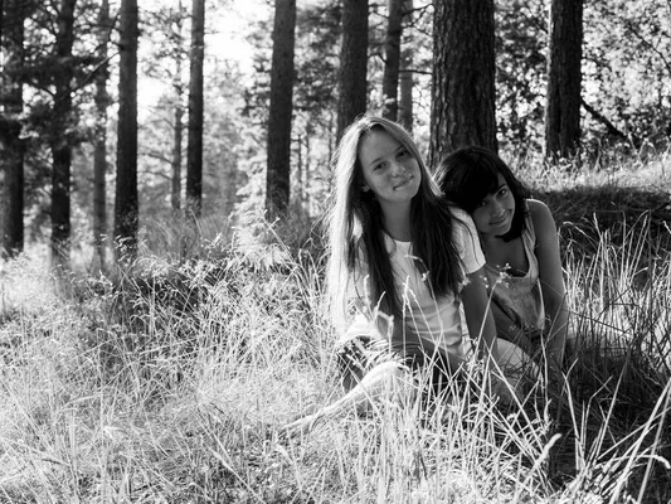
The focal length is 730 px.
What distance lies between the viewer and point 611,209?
6216 mm

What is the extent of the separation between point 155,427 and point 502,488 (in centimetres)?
130

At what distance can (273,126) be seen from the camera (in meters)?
10.6

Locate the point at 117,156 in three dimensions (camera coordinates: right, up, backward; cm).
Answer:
(-367, 160, -1228)

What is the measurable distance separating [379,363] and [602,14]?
10.5 meters

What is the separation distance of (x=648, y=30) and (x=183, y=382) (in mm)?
10144

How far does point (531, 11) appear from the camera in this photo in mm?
13085

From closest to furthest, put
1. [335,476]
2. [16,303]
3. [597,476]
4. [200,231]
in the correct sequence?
[597,476] → [335,476] → [16,303] → [200,231]

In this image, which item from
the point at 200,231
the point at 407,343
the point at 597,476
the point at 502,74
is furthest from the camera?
the point at 502,74

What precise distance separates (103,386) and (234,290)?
4.78 ft

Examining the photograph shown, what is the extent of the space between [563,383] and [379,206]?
3.86ft

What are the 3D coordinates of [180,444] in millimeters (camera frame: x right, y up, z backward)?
(-546, -678, -2574)

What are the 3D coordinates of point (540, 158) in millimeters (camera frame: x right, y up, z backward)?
(2464, 1126, -8744)

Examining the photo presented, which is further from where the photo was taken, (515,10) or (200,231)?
(515,10)

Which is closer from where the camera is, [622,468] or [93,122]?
[622,468]

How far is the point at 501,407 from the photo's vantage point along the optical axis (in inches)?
107

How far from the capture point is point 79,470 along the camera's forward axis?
239 cm

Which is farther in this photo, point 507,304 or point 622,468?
point 507,304

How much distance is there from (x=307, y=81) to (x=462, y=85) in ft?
35.5

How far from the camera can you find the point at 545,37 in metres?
12.9

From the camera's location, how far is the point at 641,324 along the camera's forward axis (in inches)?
108

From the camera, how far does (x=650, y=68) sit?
10.9 meters

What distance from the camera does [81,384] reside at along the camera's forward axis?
10.6 feet
